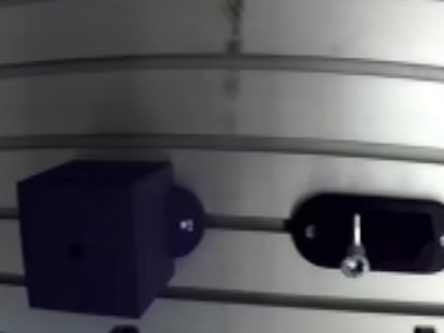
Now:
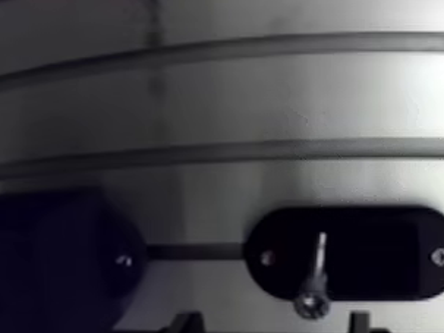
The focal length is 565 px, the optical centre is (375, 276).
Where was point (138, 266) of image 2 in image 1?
[199, 231]
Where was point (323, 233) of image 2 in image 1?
[357, 216]
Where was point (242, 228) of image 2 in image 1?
[290, 206]
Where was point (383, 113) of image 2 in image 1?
[412, 126]
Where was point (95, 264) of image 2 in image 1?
[164, 226]
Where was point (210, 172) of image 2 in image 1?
[268, 159]
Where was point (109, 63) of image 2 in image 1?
[189, 61]
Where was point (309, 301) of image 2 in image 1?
[352, 263]
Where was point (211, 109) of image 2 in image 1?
[275, 109]
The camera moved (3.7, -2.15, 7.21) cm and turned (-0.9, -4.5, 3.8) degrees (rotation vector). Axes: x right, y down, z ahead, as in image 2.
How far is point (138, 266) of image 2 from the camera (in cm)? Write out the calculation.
Same point in image 1: (199, 231)
Lens distortion: too large to triangulate
Estimated depth ≈ 26.9 cm
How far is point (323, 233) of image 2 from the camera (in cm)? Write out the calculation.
Same point in image 1: (357, 216)
Lens distortion: small
With the camera's turn undone = (357, 216) rotated by (0.9, 4.5, -3.8) degrees = (397, 207)
Parallax in x = 397 − 323 = 74 px
Pixels from centre = 397 − 375 = 22 px
Depth = (focal length × move right − pixels from centre × move ahead) / parallax = (565 × 3.7 − 22 × 7.21) / 74 = (2090.5 − 158.62) / 74 = 1931.88 / 74 = 26.1 cm
